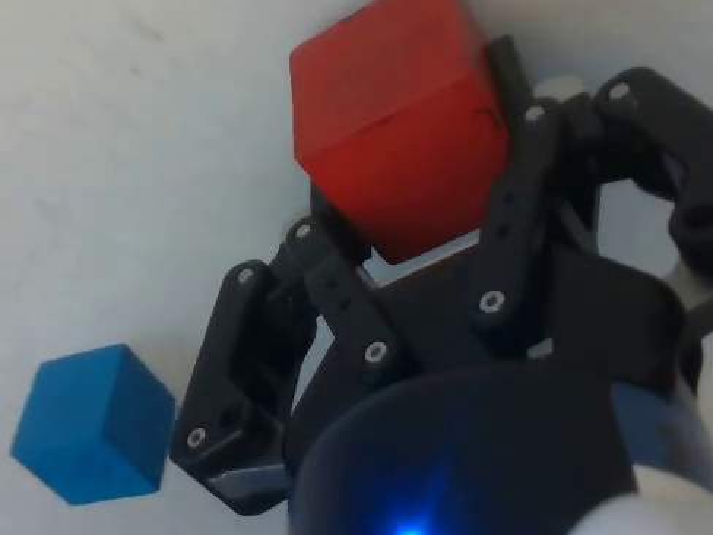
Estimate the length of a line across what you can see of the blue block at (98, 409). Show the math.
True span: about 7.6 cm
Opposite edges: (77, 503), (113, 345)
Apparent span = sqrt((113 - 77)^2 + (503 - 345)^2) = 162 px
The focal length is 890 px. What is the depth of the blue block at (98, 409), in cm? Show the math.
Distance from the camera = focal length * true span / apparent span = 890 * 7.6 / 162 = 41.8 cm
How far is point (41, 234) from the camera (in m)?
0.36
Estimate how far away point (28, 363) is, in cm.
42.6
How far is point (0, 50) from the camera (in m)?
0.30
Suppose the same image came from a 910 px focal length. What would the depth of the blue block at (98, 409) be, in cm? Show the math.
Distance from the camera = focal length * true span / apparent span = 910 * 7.6 / 162 = 42.7 cm
